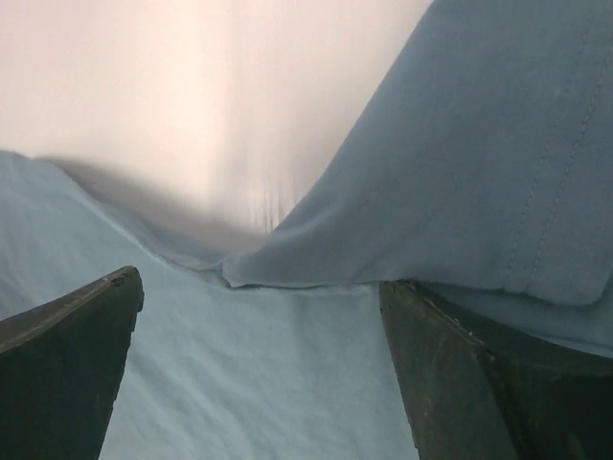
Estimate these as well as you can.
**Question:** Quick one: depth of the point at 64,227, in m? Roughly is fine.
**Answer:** 0.27 m

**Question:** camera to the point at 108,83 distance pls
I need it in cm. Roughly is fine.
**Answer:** 22 cm

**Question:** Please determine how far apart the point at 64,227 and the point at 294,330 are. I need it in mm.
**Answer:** 189 mm

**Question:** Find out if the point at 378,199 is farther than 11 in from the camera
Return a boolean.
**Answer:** false

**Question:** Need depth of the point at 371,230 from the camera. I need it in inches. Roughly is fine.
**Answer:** 5 in

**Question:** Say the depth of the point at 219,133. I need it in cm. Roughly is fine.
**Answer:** 19 cm

